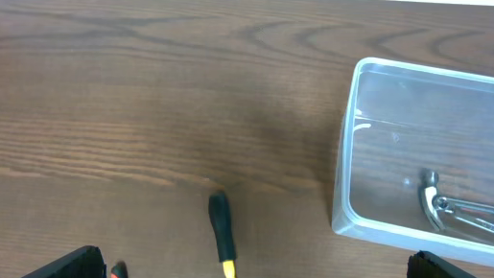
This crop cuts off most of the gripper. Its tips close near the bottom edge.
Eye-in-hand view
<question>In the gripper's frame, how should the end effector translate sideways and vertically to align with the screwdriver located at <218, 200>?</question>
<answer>Left: 44 millimetres, down: 129 millimetres.</answer>
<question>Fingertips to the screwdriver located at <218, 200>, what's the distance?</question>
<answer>Roughly 263 millimetres.</answer>
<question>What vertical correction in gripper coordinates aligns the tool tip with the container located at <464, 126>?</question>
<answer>Down: 71 millimetres.</answer>
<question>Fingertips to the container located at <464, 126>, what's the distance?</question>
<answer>Roughly 422 millimetres.</answer>
